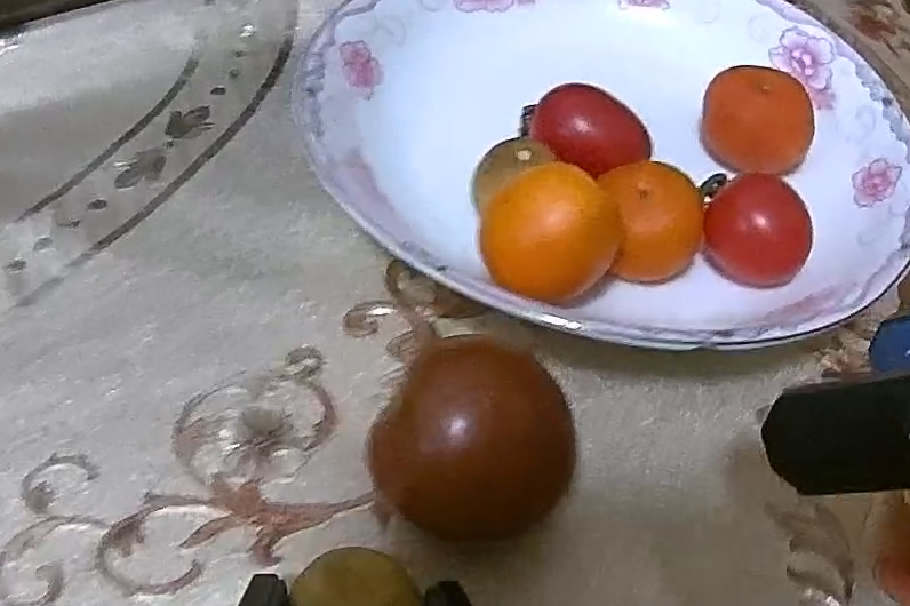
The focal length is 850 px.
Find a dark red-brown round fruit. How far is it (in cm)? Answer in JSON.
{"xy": [471, 451], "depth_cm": 15.3}
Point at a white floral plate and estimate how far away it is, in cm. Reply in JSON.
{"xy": [420, 73], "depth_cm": 25.0}
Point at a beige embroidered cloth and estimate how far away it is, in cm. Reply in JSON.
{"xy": [20, 342], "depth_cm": 21.0}
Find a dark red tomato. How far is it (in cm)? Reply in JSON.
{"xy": [757, 223], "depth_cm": 18.6}
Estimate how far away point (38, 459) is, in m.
0.189
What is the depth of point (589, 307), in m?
0.198
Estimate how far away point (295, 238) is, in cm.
22.9
